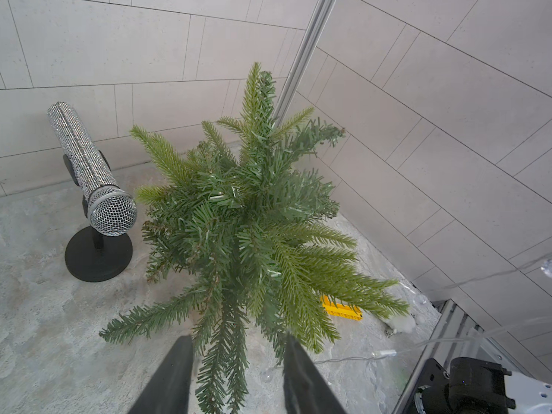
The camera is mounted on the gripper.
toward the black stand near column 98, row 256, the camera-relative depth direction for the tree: farther
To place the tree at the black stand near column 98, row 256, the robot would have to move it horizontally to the left in the image.
